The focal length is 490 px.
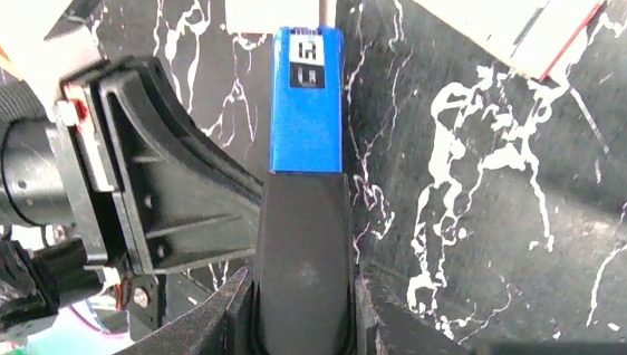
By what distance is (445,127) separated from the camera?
24.1cm

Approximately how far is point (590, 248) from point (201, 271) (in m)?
0.29

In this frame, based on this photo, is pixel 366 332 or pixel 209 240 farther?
pixel 209 240

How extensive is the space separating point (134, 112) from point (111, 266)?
0.08 meters

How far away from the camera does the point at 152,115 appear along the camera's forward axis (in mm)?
224

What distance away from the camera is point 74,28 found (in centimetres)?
22.2

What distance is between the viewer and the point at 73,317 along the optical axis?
59.3 centimetres

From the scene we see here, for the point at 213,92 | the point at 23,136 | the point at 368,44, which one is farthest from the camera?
the point at 213,92

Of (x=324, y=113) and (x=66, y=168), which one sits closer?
(x=324, y=113)

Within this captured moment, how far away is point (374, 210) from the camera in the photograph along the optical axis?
278 millimetres

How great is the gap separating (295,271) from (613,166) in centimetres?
15.0

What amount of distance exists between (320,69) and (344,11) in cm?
11.4

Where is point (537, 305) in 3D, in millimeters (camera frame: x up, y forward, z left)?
(-62, 228, -110)

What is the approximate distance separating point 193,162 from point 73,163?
5.2 cm

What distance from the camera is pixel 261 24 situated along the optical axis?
281 millimetres

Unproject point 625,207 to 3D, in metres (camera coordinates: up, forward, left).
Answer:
(-0.012, 0.196, -0.131)

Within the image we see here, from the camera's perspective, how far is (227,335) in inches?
3.60

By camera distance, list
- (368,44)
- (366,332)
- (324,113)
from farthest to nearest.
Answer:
(368,44) > (324,113) > (366,332)

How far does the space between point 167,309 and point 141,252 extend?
0.24 meters

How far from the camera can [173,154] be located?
22.9cm

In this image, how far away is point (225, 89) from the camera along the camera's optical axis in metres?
0.33

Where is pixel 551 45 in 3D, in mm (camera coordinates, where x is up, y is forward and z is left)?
(55, 203, -100)

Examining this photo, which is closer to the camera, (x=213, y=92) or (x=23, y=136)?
(x=23, y=136)
